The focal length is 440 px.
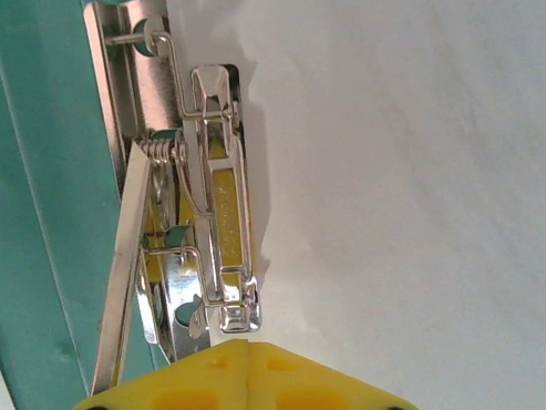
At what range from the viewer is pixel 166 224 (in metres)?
0.099

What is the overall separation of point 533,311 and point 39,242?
139 millimetres

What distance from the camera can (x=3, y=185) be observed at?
9.6cm

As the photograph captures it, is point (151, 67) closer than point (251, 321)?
Yes

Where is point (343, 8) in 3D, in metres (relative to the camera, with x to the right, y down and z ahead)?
(0.015, -0.043, 0.095)

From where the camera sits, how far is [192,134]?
3.70 inches

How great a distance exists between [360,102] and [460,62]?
0.083 feet

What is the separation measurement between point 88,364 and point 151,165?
0.061 metres

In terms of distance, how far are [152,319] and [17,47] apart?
6.8 cm

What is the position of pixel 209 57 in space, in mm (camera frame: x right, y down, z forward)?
(-14, -32, 93)

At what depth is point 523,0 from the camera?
10.2cm

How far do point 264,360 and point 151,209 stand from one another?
41 mm

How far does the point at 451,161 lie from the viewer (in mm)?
112

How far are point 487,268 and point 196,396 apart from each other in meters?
0.092

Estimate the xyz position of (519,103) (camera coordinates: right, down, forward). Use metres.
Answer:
(0.061, -0.025, 0.110)

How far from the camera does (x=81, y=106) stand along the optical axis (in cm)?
9.3

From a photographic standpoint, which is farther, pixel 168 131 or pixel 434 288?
pixel 434 288

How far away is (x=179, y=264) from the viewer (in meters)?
0.102

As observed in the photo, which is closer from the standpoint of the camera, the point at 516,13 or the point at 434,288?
the point at 516,13

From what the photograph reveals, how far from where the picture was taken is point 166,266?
0.333 feet

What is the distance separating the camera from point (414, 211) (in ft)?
0.378
